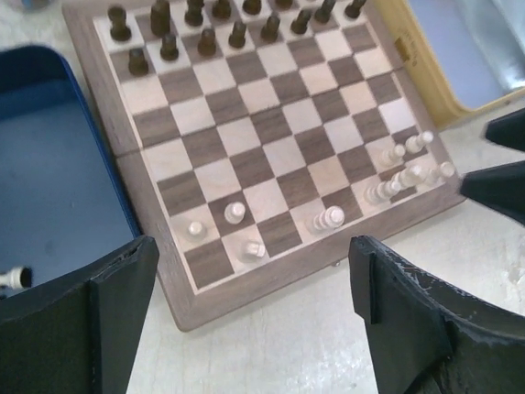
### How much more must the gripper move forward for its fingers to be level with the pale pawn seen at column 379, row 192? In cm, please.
13.2

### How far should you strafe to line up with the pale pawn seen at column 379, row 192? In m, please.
right: 0.092

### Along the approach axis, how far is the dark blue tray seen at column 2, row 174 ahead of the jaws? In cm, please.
12.5

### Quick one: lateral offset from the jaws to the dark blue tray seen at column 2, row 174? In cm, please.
left: 20.8

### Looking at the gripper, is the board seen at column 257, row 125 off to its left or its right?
left

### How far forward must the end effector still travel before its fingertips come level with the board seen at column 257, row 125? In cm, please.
18.1

